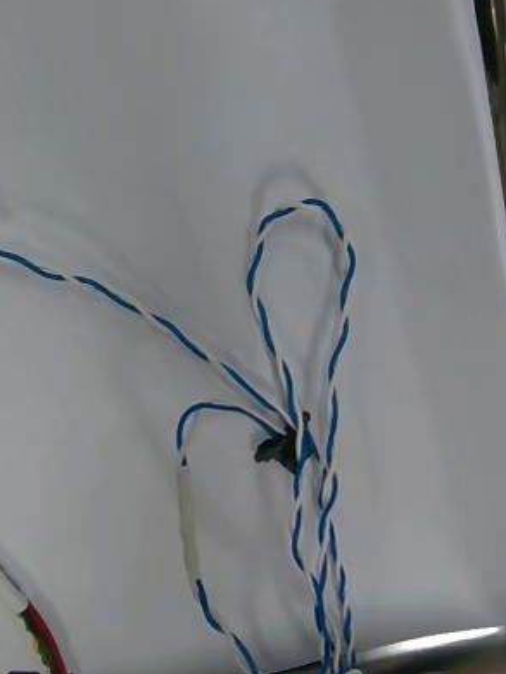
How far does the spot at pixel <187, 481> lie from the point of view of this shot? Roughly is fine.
154 millimeters
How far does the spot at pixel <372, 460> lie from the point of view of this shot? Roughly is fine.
156 millimeters
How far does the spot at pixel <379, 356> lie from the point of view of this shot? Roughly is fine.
148 millimeters
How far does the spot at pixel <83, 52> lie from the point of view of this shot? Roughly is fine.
125 millimeters
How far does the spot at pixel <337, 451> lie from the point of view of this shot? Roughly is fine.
154 millimeters
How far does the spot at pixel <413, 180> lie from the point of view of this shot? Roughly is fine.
137 millimeters
